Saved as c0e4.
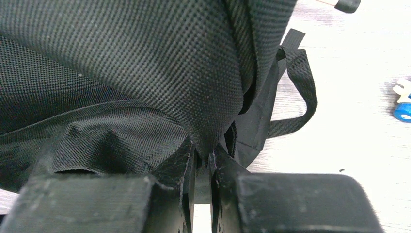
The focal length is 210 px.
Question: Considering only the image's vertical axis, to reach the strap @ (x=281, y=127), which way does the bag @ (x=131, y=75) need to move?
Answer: Down.

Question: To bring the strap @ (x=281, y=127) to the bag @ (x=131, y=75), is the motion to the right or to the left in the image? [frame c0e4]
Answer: Left.

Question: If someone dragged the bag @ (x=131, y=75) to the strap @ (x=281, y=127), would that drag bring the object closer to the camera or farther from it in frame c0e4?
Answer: Farther.

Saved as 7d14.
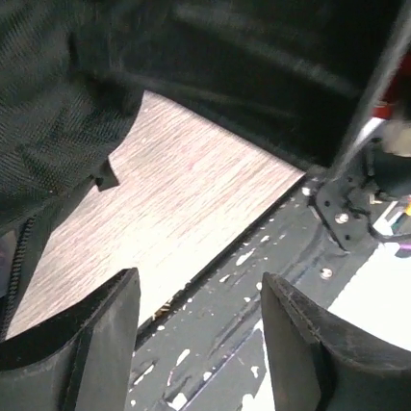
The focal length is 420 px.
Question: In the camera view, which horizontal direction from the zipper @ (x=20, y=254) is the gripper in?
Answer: Right.

